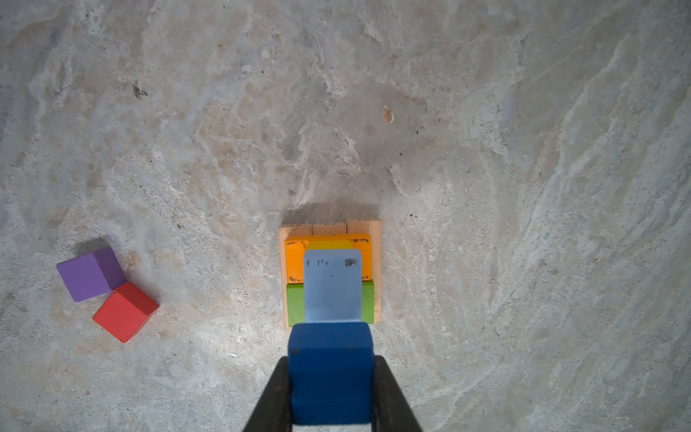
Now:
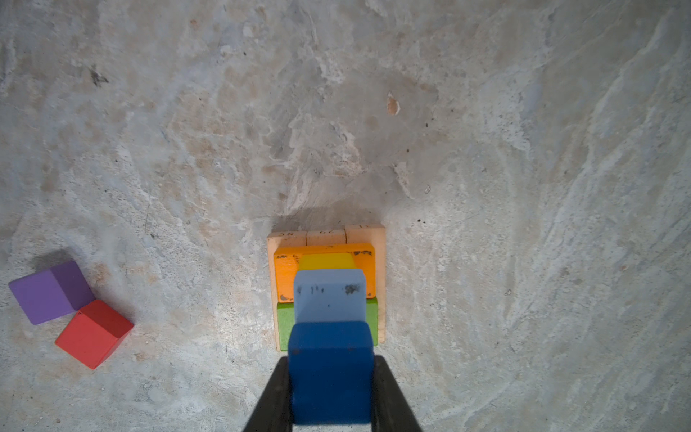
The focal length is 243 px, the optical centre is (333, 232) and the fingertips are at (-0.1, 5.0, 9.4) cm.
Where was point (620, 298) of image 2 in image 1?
[594, 288]
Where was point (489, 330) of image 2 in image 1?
[476, 316]
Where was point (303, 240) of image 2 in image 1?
[309, 230]
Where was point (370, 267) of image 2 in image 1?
[367, 252]
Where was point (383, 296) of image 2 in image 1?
[379, 281]
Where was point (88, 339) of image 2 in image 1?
[122, 315]
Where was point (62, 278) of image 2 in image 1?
[101, 262]
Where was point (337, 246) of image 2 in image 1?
[339, 235]
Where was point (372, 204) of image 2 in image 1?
[370, 200]
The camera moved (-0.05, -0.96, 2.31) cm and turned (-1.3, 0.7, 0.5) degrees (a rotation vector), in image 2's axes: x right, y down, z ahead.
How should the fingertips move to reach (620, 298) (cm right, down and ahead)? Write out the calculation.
Match in image 1: (594, 288)
Lens distortion: small
With the camera's turn undone = (594, 288) rotated by (1.3, -0.7, -0.5) degrees = (587, 279)
Shift in x = 587 − 620 = -33 px
Pixels from centre = 587 − 333 = 254 px
Depth = (focal length × move right − pixels from centre × move ahead) / shift = (243 × (-0.05) − 254 × 2.31) / (-33) = (-12.15 − 586.74) / (-33) = -598.89 / (-33) = 18.1 cm
Right of the camera ≈ 21.5 cm
Down from the camera ≈ 4.5 cm
Offset = (right, down, depth) − fingertips = (21.5, 4.5, 18.1) − (-0.1, 5.0, 9.4) = (21.6, -0.5, 8.7) cm
Would closing now pinch that exact spot? no
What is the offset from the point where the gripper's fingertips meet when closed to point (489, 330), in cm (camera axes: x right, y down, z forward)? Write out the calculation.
Match in image 1: (476, 316)
Lens distortion: small
With the camera's turn undone = (476, 316) rotated by (1.3, -0.7, -0.5) degrees = (472, 308)
Shift in y = 308 − 330 = -22 px
Pixels from centre = 308 − 232 = 76 px
Depth = (focal length × move down − pixels from centre × move ahead) / shift = (243 × (-0.96) − 76 × 2.31) / (-22) = (-233.28 − 175.56) / (-22) = -408.84 / (-22) = 18.6 cm
Right of the camera ≈ 12.1 cm
Down from the camera ≈ 7.0 cm
Offset = (right, down, depth) − fingertips = (12.1, 7.0, 18.6) − (-0.1, 5.0, 9.4) = (12.2, 2.0, 9.2) cm
Would closing now pinch that exact spot? no
